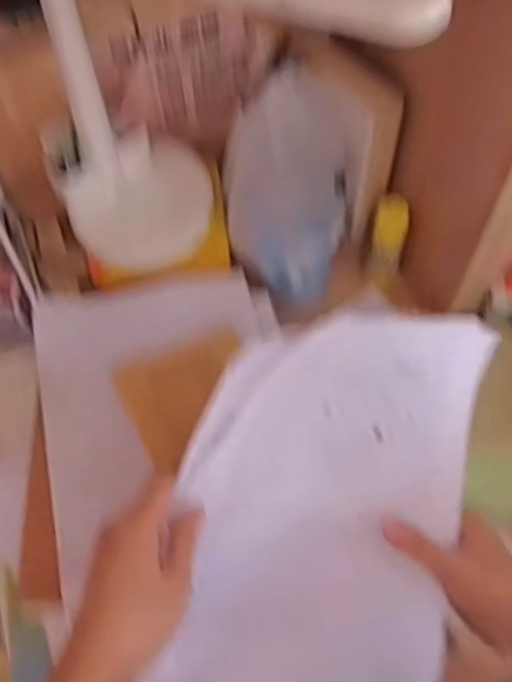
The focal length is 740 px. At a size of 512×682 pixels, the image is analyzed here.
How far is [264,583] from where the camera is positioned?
50.2 cm

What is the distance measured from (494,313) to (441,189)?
0.134 m

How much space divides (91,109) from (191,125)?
154mm

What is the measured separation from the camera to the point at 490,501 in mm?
665

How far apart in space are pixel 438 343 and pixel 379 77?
0.770 ft

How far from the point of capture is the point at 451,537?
522 mm

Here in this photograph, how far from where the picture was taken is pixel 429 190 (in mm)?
652

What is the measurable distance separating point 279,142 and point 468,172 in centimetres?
15.1

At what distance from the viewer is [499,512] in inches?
26.10

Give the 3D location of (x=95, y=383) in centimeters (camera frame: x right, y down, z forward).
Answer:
(-13.9, 3.6, 63.1)

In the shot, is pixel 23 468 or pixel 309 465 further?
pixel 23 468

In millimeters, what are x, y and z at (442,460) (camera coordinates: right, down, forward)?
(133, 85, 531)

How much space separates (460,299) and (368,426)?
0.215 meters

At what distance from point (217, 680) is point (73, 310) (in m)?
0.337

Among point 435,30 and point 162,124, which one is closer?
point 435,30

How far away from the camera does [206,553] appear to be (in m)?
0.501

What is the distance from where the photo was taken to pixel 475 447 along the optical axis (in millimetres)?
687

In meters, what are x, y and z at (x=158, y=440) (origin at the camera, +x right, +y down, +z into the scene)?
(-0.081, 0.082, 0.606)

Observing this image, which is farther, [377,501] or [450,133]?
[450,133]

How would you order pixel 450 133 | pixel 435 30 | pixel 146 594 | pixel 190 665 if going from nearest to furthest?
pixel 435 30 < pixel 146 594 < pixel 190 665 < pixel 450 133

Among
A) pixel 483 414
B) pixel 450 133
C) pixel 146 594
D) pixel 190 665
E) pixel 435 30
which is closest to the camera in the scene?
pixel 435 30

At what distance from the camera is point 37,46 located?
2.019ft

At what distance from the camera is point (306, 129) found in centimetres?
61.7
